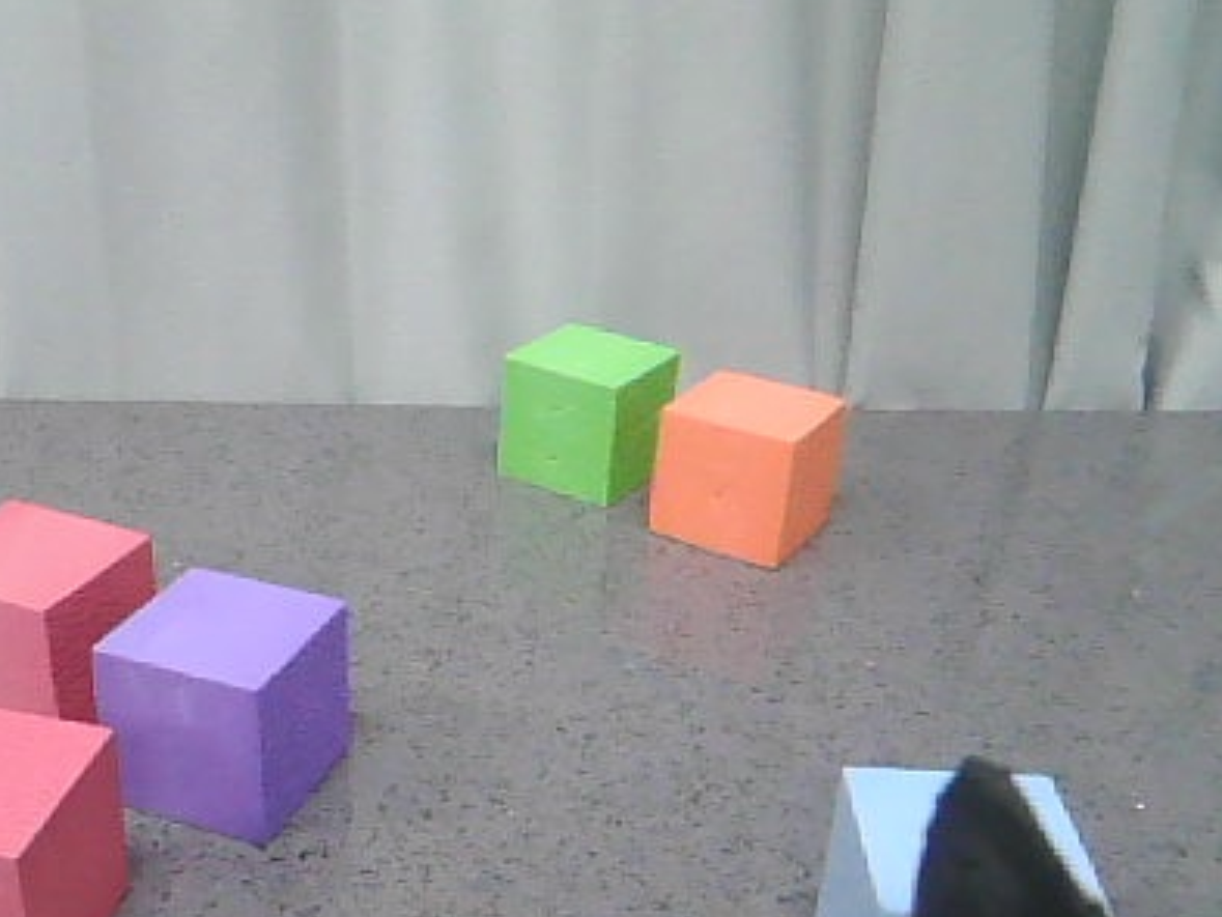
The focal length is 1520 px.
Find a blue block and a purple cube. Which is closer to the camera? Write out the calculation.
Blue block: at (887, 806), depth ~ 41.7 cm
Purple cube: at (222, 685), depth ~ 45.8 cm
Comparison: 41.7 < 45.8
Answer: blue block
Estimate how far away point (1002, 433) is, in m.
0.786
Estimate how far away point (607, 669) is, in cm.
58.1
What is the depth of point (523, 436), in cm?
71.0
